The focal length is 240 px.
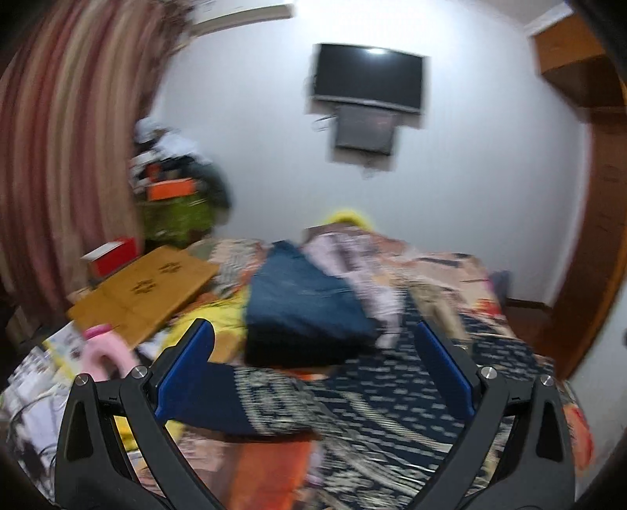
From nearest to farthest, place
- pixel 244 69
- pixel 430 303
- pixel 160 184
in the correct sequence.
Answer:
pixel 430 303 < pixel 160 184 < pixel 244 69

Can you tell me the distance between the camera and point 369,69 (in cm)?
114.9

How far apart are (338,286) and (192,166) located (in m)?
1.28

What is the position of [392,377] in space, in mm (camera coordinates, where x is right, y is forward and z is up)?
(136, 365, -218)

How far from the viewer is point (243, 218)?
171.7 centimetres

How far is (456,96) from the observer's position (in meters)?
1.14

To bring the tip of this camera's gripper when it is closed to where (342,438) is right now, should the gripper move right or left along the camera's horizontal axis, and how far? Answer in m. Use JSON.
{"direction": "right", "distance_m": 0.038}

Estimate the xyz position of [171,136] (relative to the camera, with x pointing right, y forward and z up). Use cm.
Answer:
(-96.9, 127.4, 78.5)

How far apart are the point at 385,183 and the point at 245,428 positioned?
149.4 cm

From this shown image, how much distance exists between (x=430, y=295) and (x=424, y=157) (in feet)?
3.80

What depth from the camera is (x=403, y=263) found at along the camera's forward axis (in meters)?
0.83

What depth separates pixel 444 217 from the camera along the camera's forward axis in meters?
1.47

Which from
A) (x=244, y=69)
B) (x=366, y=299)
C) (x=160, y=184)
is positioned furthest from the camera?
(x=244, y=69)

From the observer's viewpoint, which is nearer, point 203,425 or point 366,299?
point 203,425

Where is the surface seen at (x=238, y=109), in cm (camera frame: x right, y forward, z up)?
(-53.6, 142.5, 101.4)

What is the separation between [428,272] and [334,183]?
94.7 centimetres

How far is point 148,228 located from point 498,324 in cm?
190.9

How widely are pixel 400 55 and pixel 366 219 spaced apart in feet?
3.79

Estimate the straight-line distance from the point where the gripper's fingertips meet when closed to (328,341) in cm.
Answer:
27.7

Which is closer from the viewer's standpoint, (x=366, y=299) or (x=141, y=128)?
(x=366, y=299)

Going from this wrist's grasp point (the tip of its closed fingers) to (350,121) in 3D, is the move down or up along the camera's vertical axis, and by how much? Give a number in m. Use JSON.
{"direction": "up", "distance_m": 0.827}

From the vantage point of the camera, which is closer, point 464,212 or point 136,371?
point 136,371

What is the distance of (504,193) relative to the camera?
1.31 metres

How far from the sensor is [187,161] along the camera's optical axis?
127.7 centimetres

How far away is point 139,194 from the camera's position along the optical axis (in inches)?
48.07

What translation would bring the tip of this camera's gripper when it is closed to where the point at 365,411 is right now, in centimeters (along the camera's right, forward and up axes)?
(7.8, 17.2, -20.5)

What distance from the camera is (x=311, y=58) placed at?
122.7 centimetres
